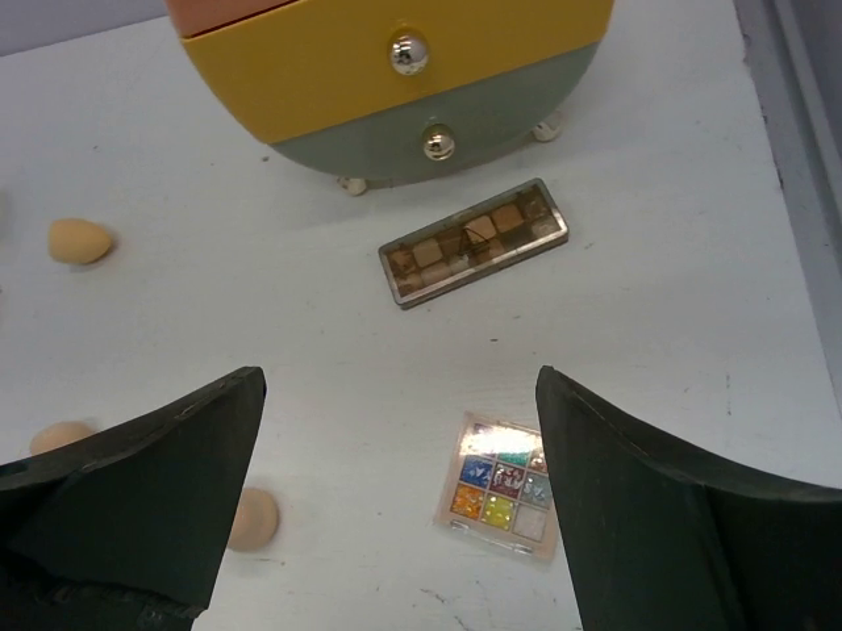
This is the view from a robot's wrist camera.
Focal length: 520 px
Measure the brown palette seen at [492, 235] for me, longest side.
approx. 5.1 inches
Exceeds 2 inches in width: the chrome knob seen at [408, 55]? Return a boolean.
false
Which is closer to the camera if you compare the chrome knob seen at [408, 55] and the brown palette seen at [492, 235]?
the chrome knob
